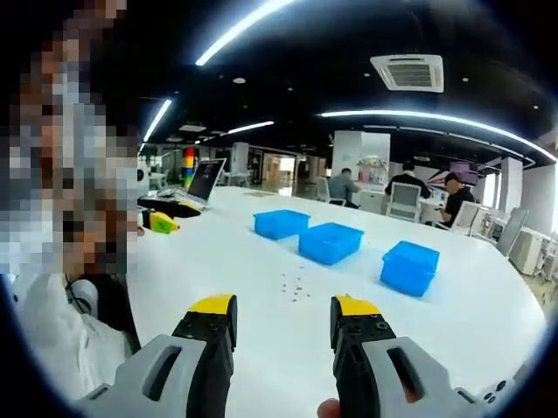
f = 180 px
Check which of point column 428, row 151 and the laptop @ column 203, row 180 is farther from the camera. Point column 428, row 151.
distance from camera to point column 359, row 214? 1.0 meters.
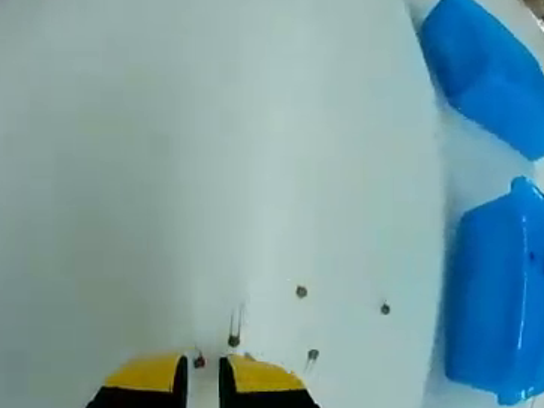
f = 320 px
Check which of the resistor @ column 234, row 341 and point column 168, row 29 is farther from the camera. Point column 168, row 29.
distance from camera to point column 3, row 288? 0.1 meters.
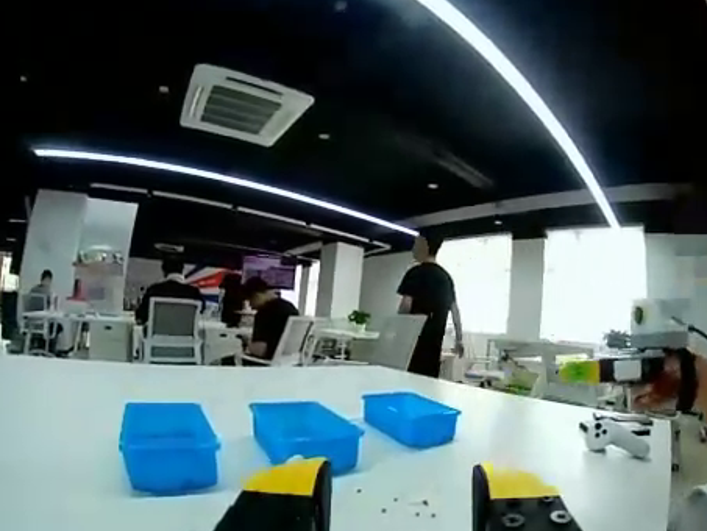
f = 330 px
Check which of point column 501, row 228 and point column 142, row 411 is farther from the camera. Point column 501, row 228.
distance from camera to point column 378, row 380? 1.1 meters.
